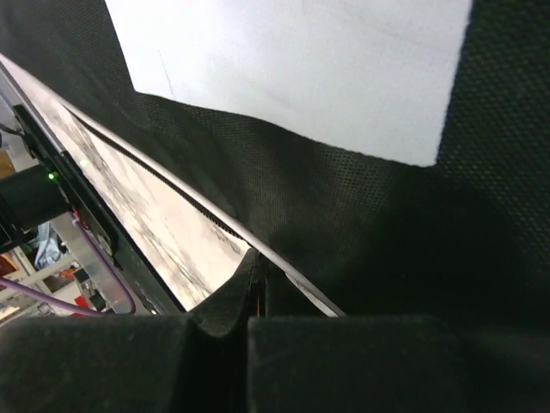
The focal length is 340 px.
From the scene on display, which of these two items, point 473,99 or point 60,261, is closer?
point 473,99

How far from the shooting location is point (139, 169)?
0.21 meters

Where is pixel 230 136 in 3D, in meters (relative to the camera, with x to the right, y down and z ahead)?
(-0.016, -0.025, 0.117)

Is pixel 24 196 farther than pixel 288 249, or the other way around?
pixel 24 196

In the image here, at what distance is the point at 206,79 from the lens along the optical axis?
111 mm

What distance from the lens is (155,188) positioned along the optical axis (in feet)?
0.70

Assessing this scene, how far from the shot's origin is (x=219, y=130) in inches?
4.72

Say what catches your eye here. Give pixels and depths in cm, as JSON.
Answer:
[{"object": "cover", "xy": [387, 232], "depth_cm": 9.3}]

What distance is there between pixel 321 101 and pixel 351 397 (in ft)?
0.23

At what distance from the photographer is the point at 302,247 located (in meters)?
0.12

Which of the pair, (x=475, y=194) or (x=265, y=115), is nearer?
(x=475, y=194)

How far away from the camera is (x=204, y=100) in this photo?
0.12 meters

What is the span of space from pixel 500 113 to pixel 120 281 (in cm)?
50.7

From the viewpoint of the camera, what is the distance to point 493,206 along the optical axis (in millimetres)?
72

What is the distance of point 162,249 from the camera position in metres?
0.27

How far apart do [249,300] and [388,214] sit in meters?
0.04

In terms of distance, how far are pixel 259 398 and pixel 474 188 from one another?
0.215 feet

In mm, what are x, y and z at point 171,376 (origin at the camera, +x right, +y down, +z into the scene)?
(-10, 16, 33)
